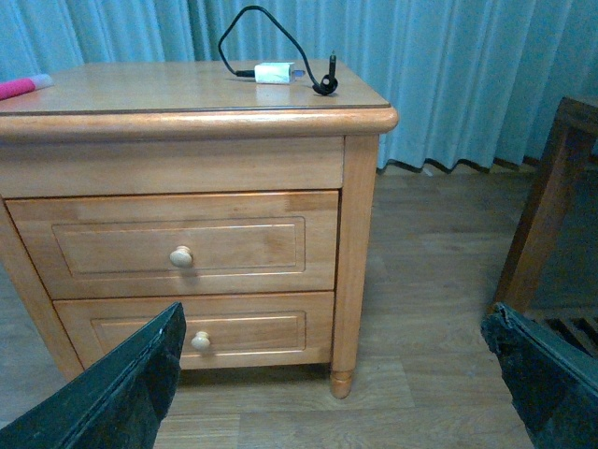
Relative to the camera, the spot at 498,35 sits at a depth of 122.6 centimeters.
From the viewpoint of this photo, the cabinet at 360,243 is 46.2 centimeters away.
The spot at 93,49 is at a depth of 107.8 centimeters.
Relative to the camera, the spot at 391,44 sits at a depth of 123.0 centimeters.
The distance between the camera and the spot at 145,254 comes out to 45.2 centimeters.
